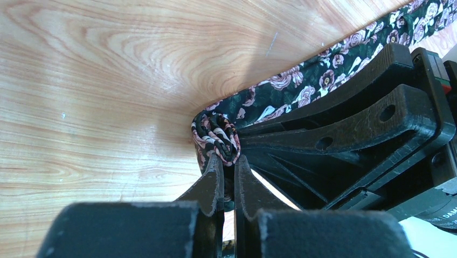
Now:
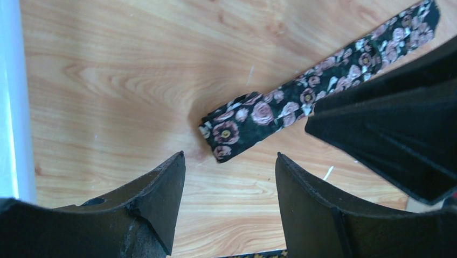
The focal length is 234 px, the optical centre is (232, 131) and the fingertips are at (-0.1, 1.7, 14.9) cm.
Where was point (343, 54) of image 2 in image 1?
[374, 28]
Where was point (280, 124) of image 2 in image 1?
[293, 109]
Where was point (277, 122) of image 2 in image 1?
[290, 106]
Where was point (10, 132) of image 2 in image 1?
out of view
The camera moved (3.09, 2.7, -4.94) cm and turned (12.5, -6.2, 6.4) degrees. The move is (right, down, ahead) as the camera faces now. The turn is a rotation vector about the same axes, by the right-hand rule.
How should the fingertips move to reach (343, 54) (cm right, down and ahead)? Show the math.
Match in image 1: (374, 28)
Lens distortion: small
Corrected for the turn = (374, 28) rotated by (-12.5, 6.2, -6.4) degrees = (388, 63)
Parallax in x = 388 - 343 = 45 px
Pixels from centre = 388 - 232 = 156 px
Depth = (focal length × move right - pixels from centre × move ahead) / parallax = (234 × 3.09 - 156 × (-4.94)) / 45 = (723.06 - (-770.64)) / 45 = 1493.7 / 45 = 33.2 cm
Right of the camera = (x - centre x) × depth / focal length = (343 - 232) × 33.2 / 234 = 15.7 cm
Down from the camera = (y - centre y) × depth / focal length = (54 - 131) × 33.2 / 234 = -10.9 cm
From the fingertips = (right, down, depth) - fingertips = (15.7, -10.9, 33.2) - (-0.1, 1.7, 14.9) = (15.8, -12.6, 18.3) cm
Would the fingertips close on that exact spot? no
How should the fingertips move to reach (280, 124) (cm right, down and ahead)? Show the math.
Match in image 1: (293, 109)
Lens distortion: small
Corrected for the turn = (293, 109) rotated by (-12.5, 6.2, -6.4) degrees = (321, 152)
Parallax in x = 321 - 280 = 41 px
Pixels from centre = 321 - 232 = 89 px
Depth = (focal length × move right - pixels from centre × move ahead) / parallax = (234 × 3.09 - 89 × (-4.94)) / 41 = (723.06 - (-439.66)) / 41 = 1162.72 / 41 = 28.4 cm
Right of the camera = (x - centre x) × depth / focal length = (280 - 232) × 28.4 / 234 = 5.8 cm
Down from the camera = (y - centre y) × depth / focal length = (124 - 131) × 28.4 / 234 = -0.8 cm
From the fingertips = (right, down, depth) - fingertips = (5.8, -0.8, 28.4) - (-0.1, 1.7, 14.9) = (5.9, -2.5, 13.5) cm
Would the fingertips close on that exact spot? no
